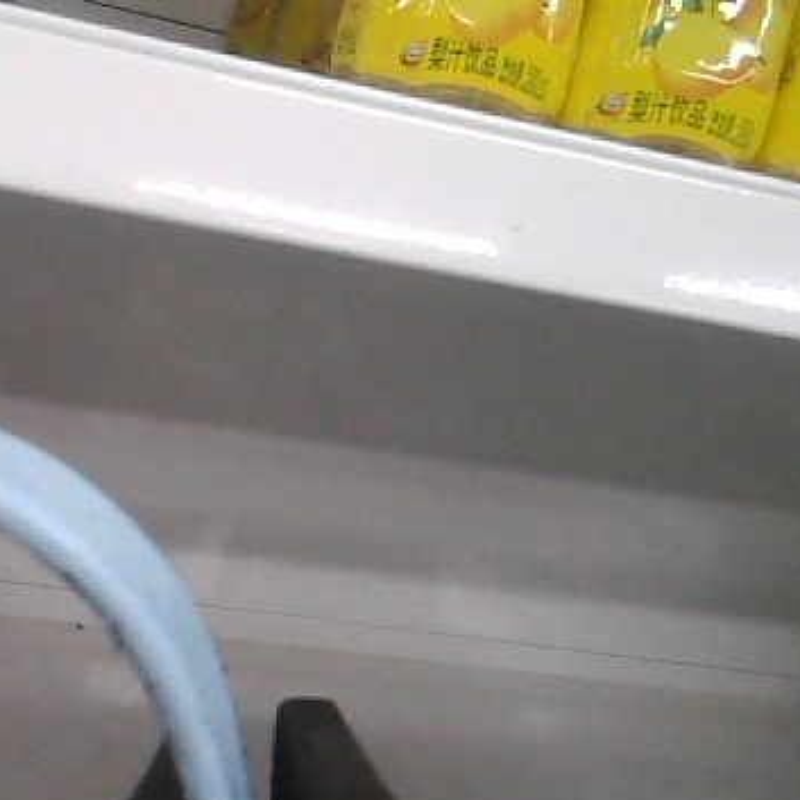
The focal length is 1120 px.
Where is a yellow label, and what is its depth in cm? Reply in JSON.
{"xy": [678, 73], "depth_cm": 29.5}
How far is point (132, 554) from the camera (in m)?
0.103
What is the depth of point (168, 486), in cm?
60.0
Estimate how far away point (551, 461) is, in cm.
61.3
